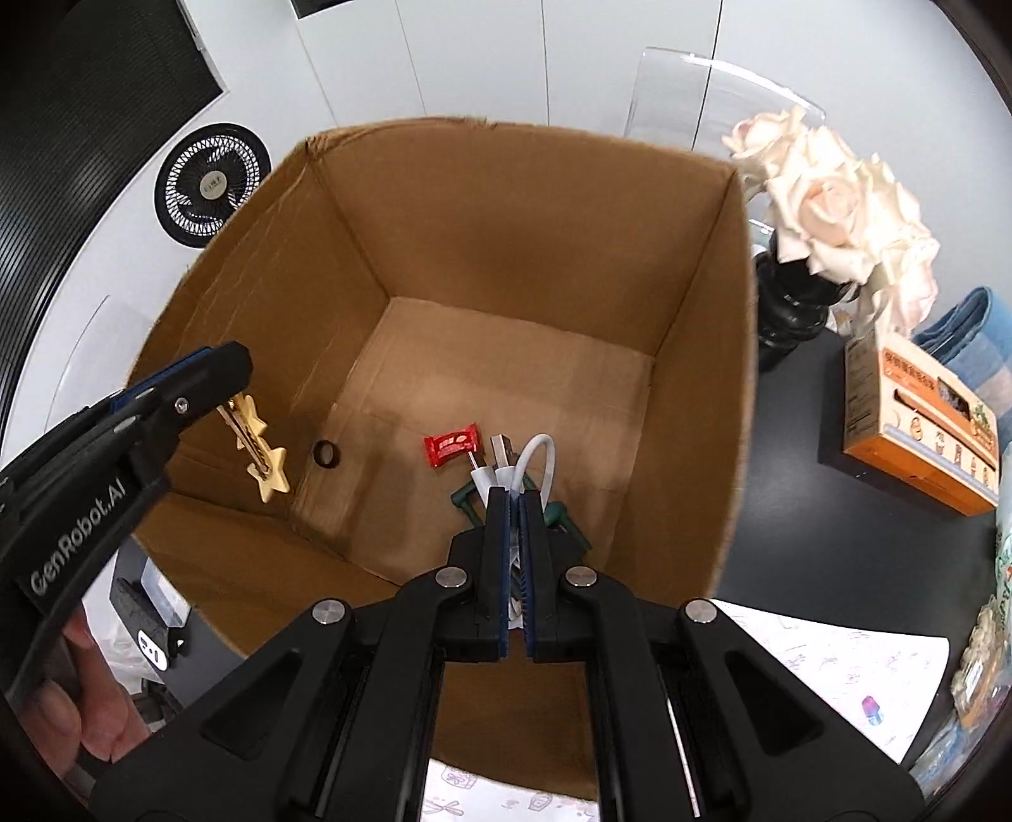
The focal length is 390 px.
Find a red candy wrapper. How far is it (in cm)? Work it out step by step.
Location: (451, 446)
Edge pixels: (425, 454), (480, 439)
Size in pixels = √((480 - 425)² + (454 - 439)²) = 57 px
Real size ≈ 4.8 cm
Depth = focal length · real size / size in pixels = 390 · 4.8 / 57 = 32.8 cm
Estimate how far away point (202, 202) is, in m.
0.445
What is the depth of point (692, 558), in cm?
11.1
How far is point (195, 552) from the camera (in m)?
0.143
